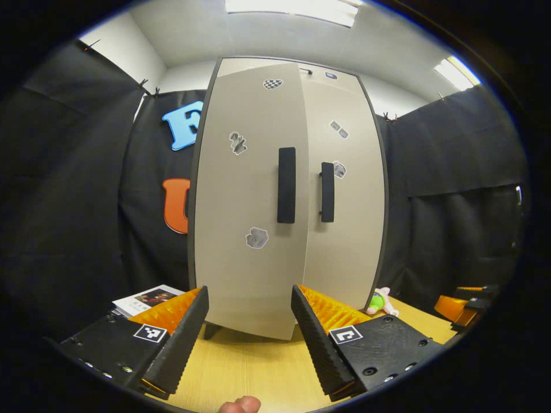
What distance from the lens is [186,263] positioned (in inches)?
29.69

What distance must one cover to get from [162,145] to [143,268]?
2.404ft

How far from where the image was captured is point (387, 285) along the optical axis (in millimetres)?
832

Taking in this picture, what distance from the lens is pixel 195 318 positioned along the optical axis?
94 millimetres

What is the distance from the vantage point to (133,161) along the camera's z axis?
697mm

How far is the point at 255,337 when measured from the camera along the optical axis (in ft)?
1.34

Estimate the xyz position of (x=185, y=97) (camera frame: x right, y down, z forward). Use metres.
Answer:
(-0.525, -0.768, 0.832)

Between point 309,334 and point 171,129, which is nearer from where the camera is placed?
point 309,334

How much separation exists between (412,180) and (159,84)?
1764 mm

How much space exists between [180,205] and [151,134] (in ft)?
1.62

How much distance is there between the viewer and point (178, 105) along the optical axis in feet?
2.67

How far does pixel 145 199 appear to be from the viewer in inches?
28.13

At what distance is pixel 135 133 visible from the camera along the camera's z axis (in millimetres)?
705

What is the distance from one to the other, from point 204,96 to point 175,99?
0.18 metres

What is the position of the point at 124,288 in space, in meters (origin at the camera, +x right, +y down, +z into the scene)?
(-0.748, 0.475, 0.597)

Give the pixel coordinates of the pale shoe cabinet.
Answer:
(288,195)

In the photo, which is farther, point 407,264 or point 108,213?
point 407,264

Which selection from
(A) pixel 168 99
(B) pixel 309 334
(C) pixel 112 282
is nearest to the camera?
(B) pixel 309 334

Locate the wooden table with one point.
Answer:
[247, 366]
